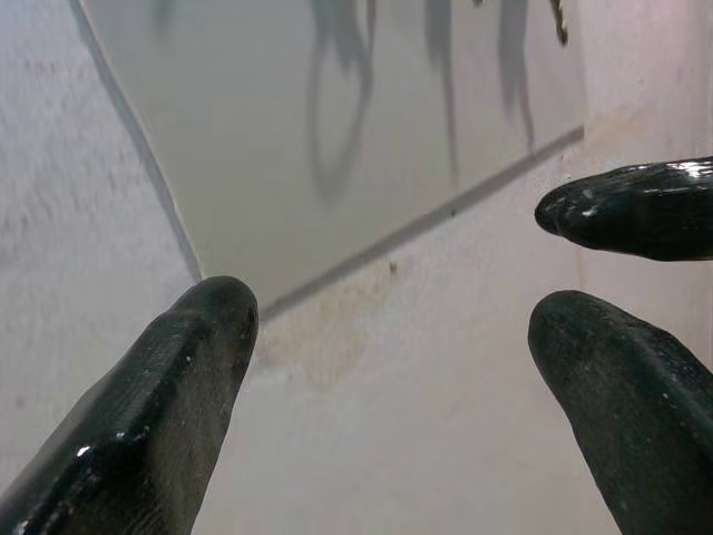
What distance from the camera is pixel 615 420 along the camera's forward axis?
0.240 feet

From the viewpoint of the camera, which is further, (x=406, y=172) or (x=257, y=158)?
(x=406, y=172)

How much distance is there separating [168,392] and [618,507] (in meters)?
0.073

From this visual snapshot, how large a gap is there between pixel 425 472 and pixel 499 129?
8.02 inches

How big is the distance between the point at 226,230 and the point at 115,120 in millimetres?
51

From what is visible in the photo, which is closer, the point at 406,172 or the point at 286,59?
the point at 286,59

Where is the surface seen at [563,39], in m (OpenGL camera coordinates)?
(0.125, 0.141, -0.280)

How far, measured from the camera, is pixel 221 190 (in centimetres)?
16.7

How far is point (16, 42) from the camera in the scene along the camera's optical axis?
0.128 m

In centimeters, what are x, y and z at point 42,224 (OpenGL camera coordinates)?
(-9.8, 1.3, -13.8)

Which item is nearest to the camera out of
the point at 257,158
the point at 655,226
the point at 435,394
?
the point at 655,226

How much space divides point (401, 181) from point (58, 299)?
14.9 centimetres

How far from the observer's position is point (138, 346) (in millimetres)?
69

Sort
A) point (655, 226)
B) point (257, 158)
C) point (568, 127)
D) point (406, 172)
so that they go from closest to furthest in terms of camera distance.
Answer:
point (655, 226) < point (257, 158) < point (406, 172) < point (568, 127)

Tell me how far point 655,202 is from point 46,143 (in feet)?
0.573

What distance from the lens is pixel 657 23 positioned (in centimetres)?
36.5

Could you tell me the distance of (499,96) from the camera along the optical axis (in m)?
0.252

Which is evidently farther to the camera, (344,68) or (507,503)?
(507,503)

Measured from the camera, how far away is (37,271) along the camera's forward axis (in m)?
0.139

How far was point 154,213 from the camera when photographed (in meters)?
0.155

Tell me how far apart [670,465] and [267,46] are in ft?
0.567

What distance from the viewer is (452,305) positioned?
0.259 meters

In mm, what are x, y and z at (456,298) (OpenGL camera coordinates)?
(54, -18, -260)
